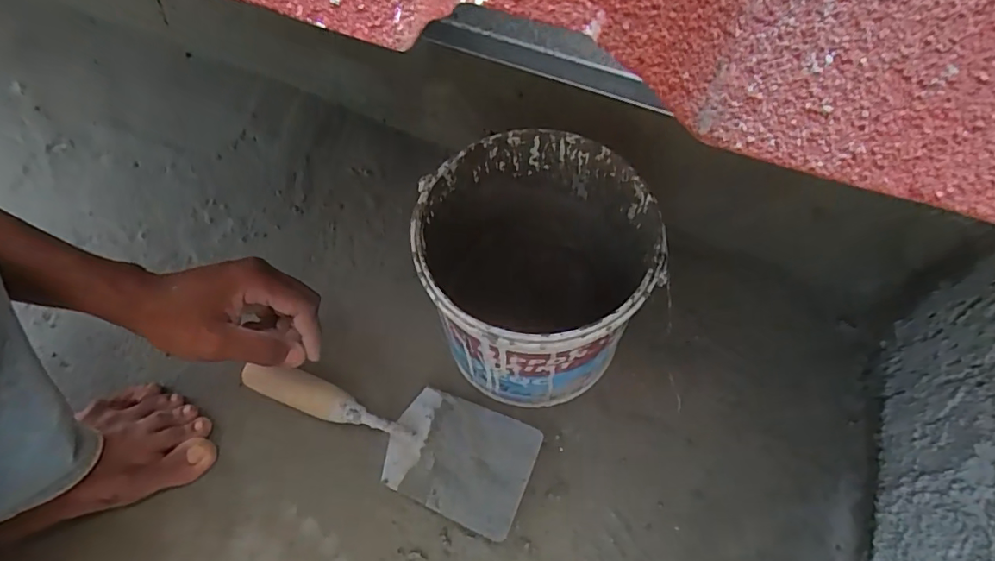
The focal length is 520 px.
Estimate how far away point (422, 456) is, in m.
0.458
